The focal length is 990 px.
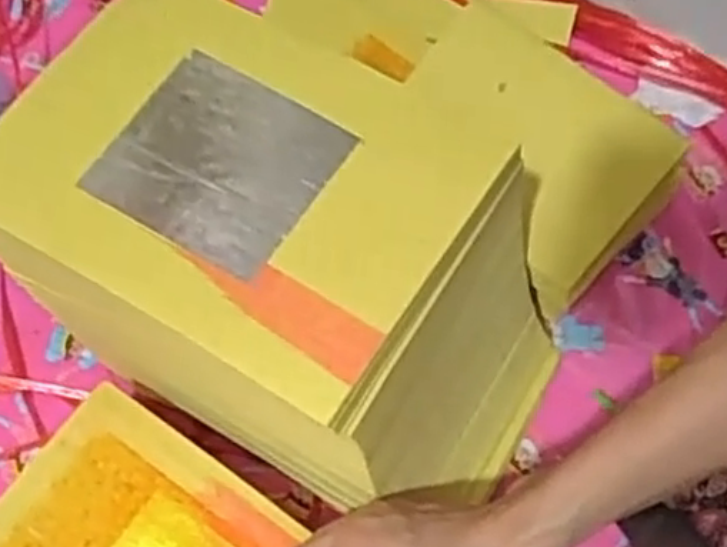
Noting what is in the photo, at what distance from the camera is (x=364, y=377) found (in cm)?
41.5

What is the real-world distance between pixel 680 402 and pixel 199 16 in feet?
0.97

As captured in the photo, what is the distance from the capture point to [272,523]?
53.6 centimetres

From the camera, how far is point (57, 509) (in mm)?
542

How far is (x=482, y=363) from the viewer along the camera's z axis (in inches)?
22.13

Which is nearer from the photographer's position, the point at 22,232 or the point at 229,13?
the point at 22,232

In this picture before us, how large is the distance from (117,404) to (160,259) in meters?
0.16

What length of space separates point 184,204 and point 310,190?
58mm

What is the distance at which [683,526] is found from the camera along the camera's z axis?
447 mm

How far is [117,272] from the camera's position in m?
0.44

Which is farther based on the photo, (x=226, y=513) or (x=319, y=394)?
(x=226, y=513)

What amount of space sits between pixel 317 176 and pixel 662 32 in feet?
1.27

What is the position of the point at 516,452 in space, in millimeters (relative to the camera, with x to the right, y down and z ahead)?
(97, 113, 628)

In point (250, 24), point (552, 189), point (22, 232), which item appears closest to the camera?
point (22, 232)

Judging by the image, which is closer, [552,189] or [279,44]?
[279,44]

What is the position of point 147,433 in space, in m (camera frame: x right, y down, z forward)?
(-0.123, 0.091, 0.558)

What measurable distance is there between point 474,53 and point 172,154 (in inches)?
10.91

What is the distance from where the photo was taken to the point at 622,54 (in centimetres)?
74.5

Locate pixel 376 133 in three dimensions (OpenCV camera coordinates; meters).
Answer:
(0.006, -0.065, 0.467)

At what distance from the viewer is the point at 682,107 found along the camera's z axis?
733mm

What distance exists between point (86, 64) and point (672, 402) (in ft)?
1.06

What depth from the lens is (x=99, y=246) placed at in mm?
446

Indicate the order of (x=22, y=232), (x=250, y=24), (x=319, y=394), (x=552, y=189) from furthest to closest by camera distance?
1. (x=552, y=189)
2. (x=250, y=24)
3. (x=22, y=232)
4. (x=319, y=394)
